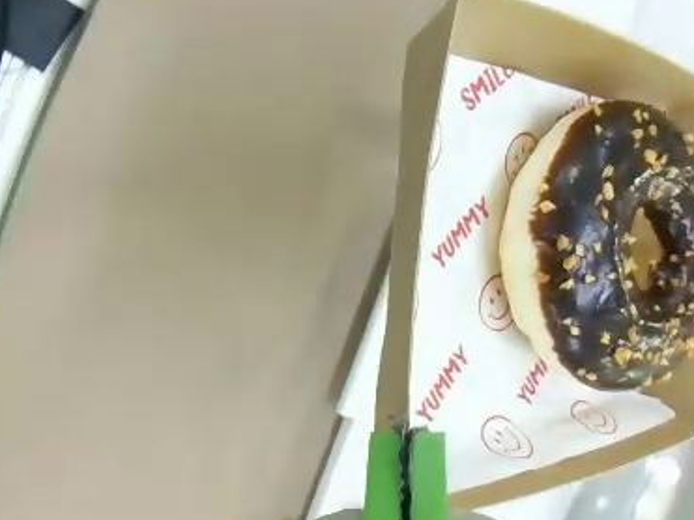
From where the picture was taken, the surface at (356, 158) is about 477 mm away.
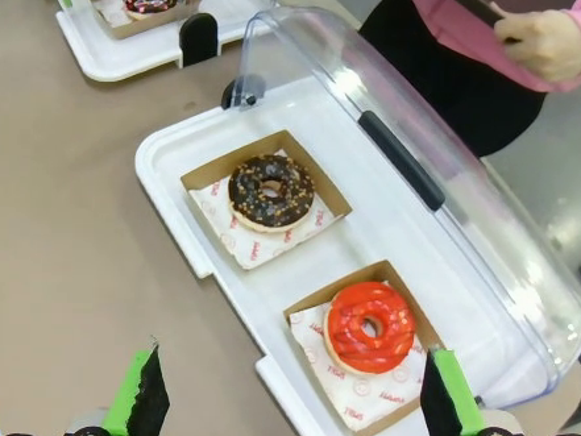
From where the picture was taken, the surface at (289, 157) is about 548 mm away.
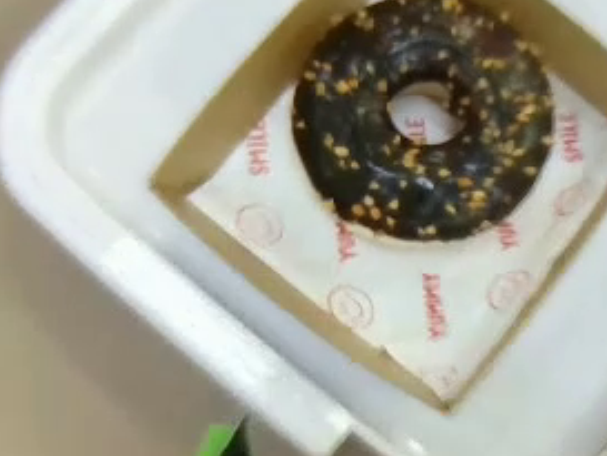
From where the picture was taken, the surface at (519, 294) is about 288 mm away.
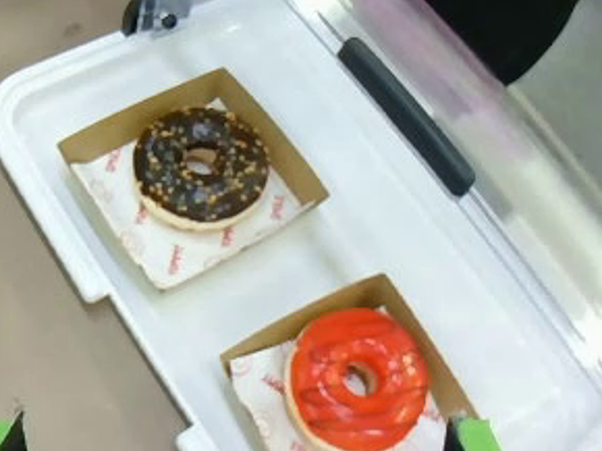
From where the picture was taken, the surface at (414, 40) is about 397 mm away.
